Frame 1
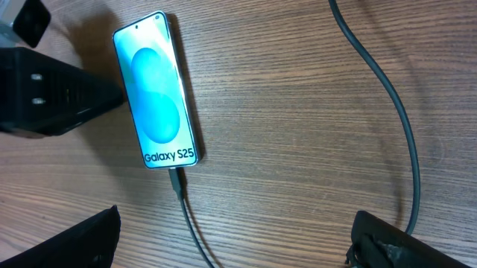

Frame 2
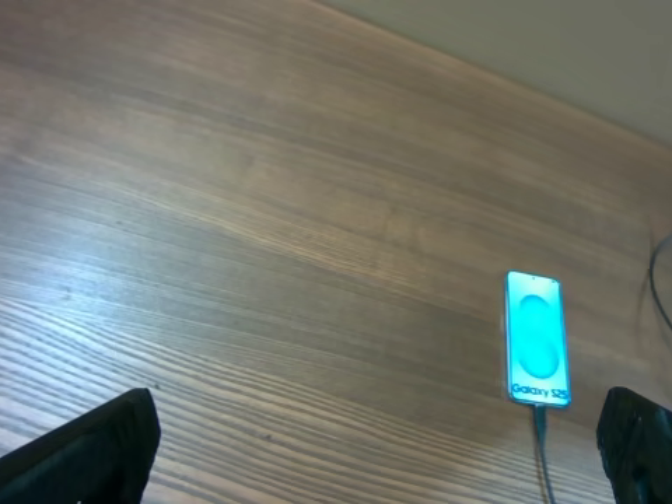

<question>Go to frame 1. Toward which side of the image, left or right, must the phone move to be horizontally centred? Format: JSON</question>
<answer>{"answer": "right"}</answer>
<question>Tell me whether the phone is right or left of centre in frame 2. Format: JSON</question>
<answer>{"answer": "right"}</answer>
